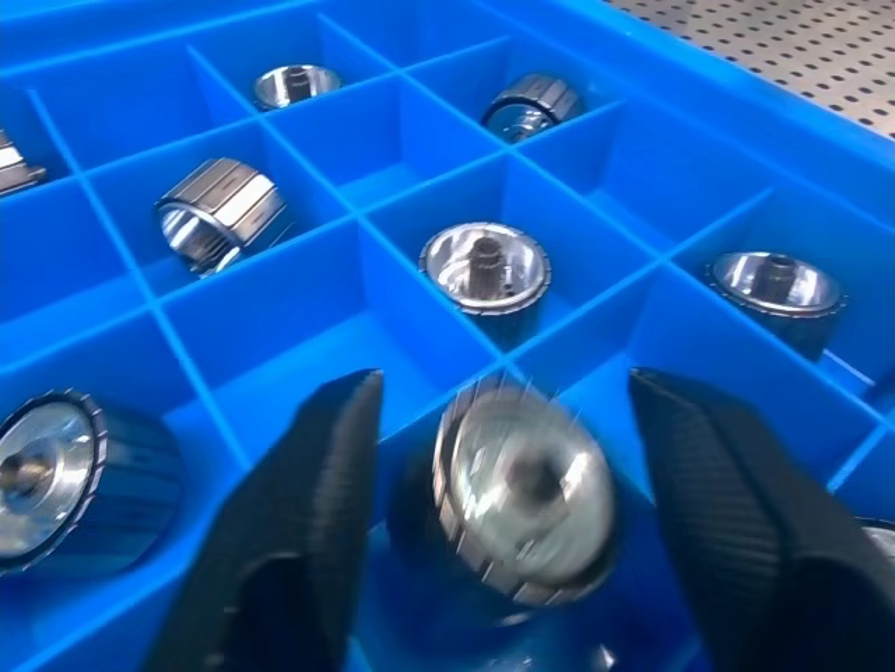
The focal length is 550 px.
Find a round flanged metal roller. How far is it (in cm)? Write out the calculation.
Pixel: (88, 469)
Opposite edges: (90, 396), (90, 576)
Apparent size = 576 - 396 = 180 px
Actual size ≈ 3.5 cm
Depth = focal length * actual size / apparent size = 550 * 3.5 / 180 = 10.7 cm
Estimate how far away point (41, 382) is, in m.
0.12
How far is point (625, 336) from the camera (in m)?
0.15
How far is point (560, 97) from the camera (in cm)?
18.4
